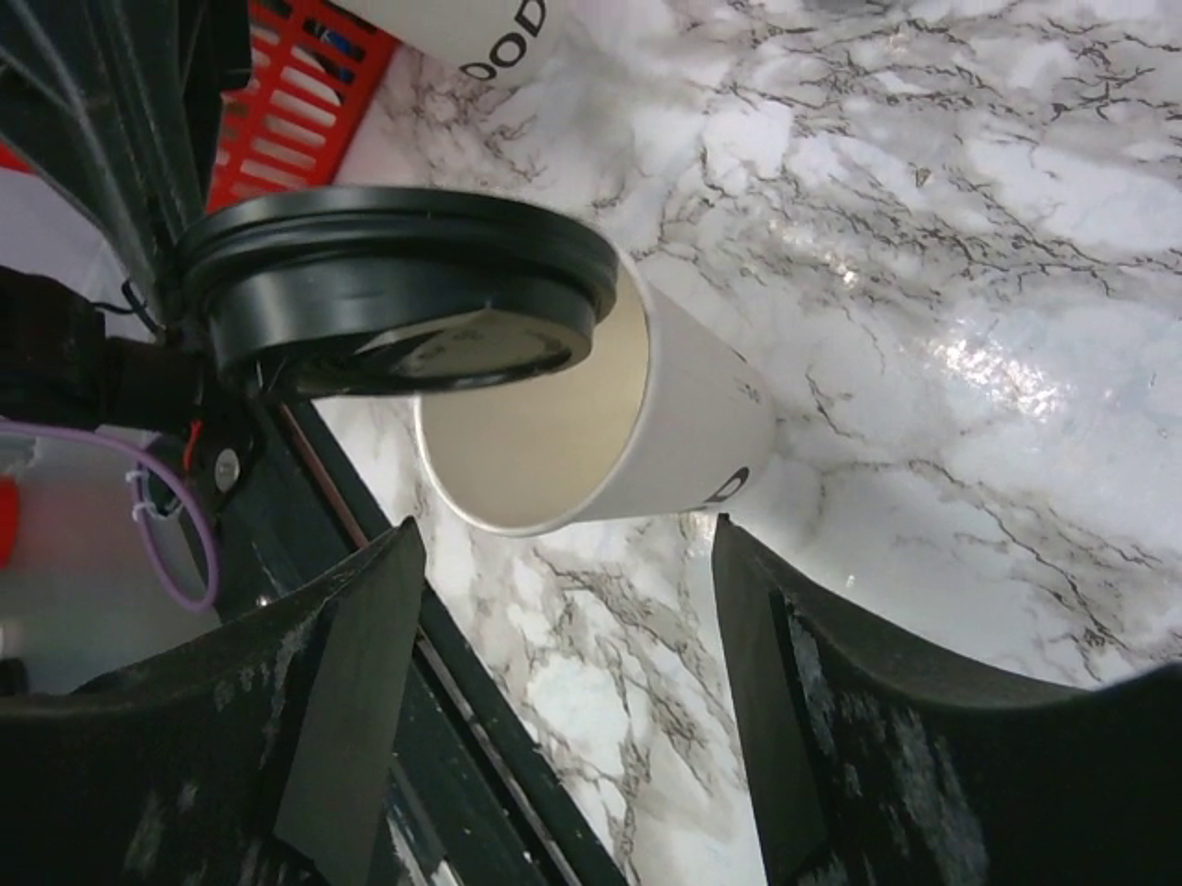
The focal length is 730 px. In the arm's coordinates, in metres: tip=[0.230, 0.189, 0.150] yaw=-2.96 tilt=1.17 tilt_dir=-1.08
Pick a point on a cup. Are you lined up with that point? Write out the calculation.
Cup: at (658, 425)
Going straight down, the gripper lands at: (806, 560)
Error right in the picture ≈ 0.002 m
Error up in the picture ≈ 0.030 m
Picture right, in the arm's axes = (cos(yaw), sin(yaw)) = (cos(-2.96), sin(-2.96)) = (-0.984, -0.181)
Picture up, in the arm's axes = (-sin(yaw), cos(yaw)) = (0.181, -0.984)
Move = error right × picture right + error up × picture up = 0.002 × (-0.984, -0.181) + 0.030 × (0.181, -0.984) = (0.003, -0.030) m
Target = tip + move = (0.230, 0.189) + (0.003, -0.030) = (0.233, 0.159) m
Distance to move = √(0.003² + (-0.030)²) = 0.030 m
Lined up (within 0.02 m)? 0.030 ≥ 0.02, so no
